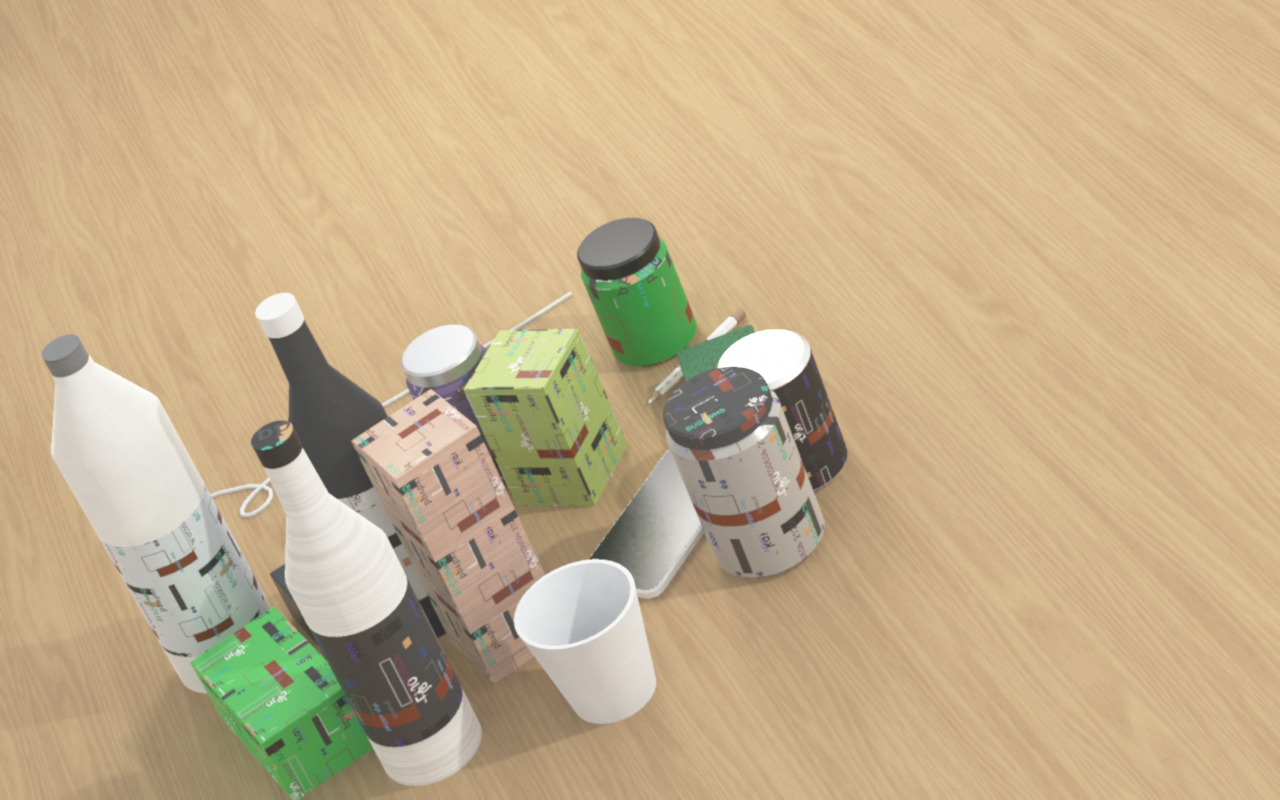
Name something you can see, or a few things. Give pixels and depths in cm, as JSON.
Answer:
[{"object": "box", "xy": [282, 703], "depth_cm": 207.6}]

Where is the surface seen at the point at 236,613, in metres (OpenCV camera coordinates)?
(-0.307, 0.162, 2.184)

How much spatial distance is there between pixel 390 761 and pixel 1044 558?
48.6 centimetres

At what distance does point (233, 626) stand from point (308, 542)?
0.272m

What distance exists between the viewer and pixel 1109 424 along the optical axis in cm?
211.9

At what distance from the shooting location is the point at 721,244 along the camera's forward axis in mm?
2473

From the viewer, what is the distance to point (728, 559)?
2105mm

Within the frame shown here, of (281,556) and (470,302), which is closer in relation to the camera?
(281,556)

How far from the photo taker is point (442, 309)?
2.536 metres

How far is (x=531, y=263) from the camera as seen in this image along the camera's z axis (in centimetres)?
254.8

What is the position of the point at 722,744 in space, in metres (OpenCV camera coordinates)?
(0.057, 0.238, 1.986)

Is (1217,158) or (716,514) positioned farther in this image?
(1217,158)

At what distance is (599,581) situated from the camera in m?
2.051

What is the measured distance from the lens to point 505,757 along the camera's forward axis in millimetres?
2048

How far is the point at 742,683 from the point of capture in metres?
2.028

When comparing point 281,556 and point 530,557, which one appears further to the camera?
point 281,556

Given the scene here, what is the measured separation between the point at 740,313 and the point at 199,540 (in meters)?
0.502

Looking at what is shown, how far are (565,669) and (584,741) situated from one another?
66 millimetres
